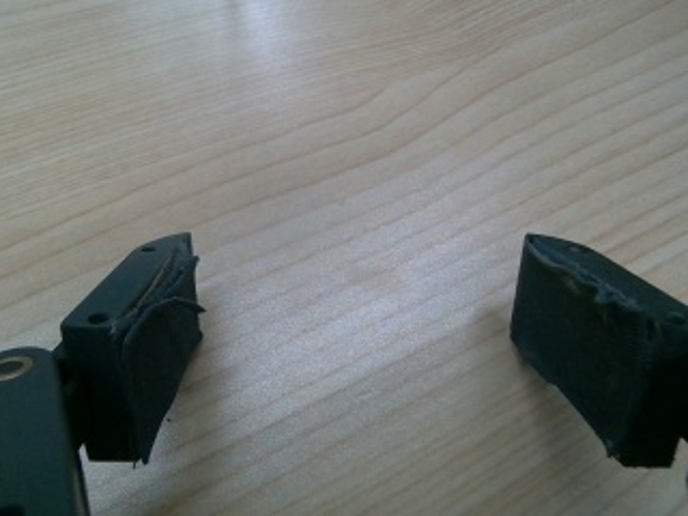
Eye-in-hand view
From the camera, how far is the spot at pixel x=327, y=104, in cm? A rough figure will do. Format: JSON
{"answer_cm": 14}
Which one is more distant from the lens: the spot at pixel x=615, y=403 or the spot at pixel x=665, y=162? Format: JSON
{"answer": "spot at pixel x=665, y=162"}
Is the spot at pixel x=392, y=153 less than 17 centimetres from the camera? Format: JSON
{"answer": true}
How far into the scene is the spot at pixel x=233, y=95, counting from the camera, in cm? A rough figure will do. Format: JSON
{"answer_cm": 14}
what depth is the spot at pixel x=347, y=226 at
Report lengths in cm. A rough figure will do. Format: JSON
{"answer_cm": 12}
